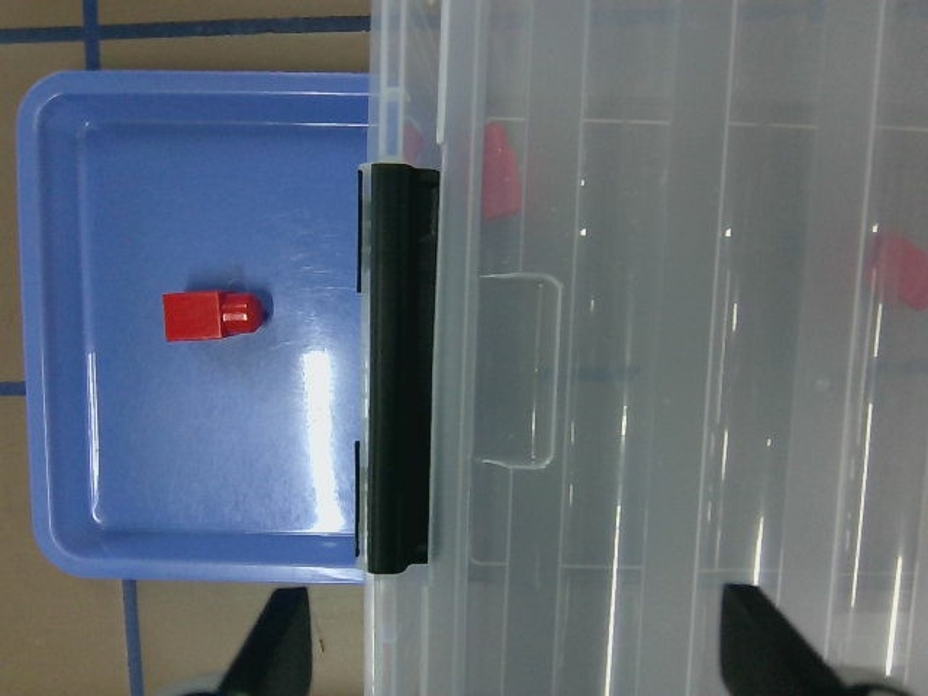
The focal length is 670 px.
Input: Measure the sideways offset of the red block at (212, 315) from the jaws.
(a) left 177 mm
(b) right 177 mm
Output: a
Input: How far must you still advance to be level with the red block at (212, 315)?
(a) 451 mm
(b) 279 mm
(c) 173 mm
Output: b
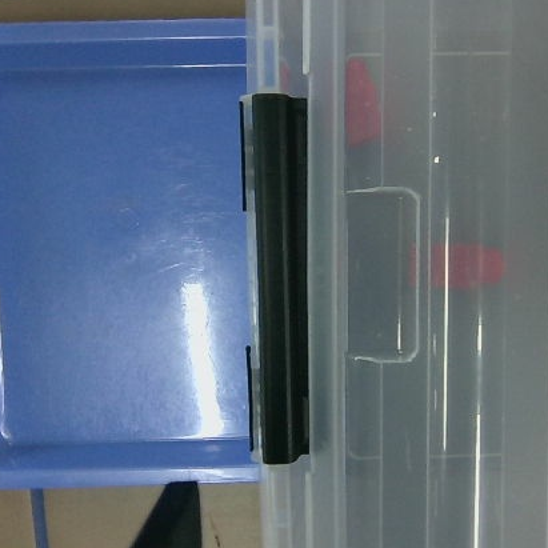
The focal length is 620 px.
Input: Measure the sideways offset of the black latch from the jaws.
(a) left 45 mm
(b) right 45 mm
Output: a
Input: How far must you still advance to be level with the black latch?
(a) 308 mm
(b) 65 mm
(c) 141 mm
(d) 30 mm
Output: c
